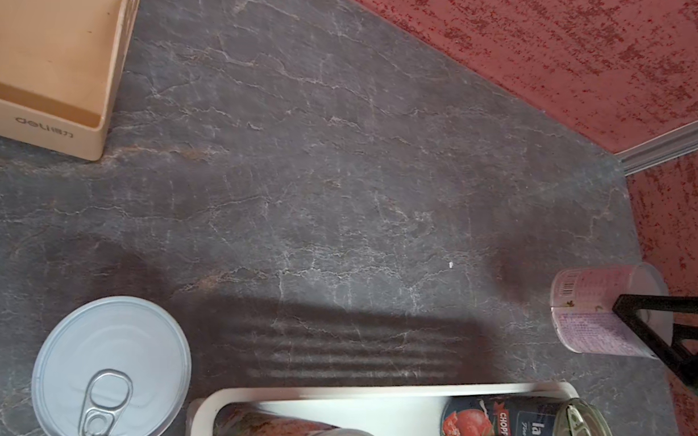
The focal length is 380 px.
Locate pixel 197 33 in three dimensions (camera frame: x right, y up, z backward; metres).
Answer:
(-0.139, 0.157, -0.341)

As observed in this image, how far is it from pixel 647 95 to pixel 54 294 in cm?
83.1

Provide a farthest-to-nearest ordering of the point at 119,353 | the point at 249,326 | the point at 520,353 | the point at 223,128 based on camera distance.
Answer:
the point at 520,353 → the point at 223,128 → the point at 249,326 → the point at 119,353

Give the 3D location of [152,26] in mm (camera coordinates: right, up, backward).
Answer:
(-170, 154, -317)

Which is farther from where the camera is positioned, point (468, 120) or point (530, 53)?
point (530, 53)

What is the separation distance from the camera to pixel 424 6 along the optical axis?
1.749 ft

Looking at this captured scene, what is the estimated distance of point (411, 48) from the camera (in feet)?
1.708

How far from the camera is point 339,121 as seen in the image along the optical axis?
410mm

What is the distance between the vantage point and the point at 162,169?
0.286 meters

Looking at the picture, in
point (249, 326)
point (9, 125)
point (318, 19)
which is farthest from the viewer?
point (318, 19)

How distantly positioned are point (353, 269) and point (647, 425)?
507mm

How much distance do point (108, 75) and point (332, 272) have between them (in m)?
0.224

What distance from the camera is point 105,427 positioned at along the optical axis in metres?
0.173

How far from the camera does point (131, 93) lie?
28.8 cm

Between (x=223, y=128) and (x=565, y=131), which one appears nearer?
(x=223, y=128)

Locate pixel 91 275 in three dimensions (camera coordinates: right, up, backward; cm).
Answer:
(-17.4, -3.7, -23.6)

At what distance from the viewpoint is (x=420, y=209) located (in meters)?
0.442

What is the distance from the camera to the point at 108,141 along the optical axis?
26.7 centimetres

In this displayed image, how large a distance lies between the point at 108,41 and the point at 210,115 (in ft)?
0.325

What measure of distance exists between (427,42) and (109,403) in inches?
22.33

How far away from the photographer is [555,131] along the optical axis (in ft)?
2.213

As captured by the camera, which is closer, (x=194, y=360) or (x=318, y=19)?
(x=194, y=360)

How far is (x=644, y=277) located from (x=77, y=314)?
42.6 centimetres
